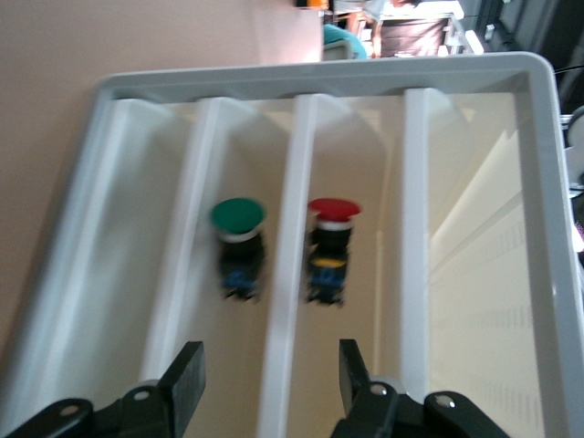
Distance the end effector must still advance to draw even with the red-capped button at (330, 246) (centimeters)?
9.8 centimeters
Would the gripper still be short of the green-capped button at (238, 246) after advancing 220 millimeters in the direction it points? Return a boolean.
false
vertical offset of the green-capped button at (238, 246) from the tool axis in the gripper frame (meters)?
0.037 meters up
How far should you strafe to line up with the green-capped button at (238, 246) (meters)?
0.030 meters to the left
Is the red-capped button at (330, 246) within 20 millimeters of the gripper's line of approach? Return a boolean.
false
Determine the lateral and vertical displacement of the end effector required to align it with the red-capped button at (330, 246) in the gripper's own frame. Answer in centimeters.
3.6 centimeters to the right, 3.6 centimeters up
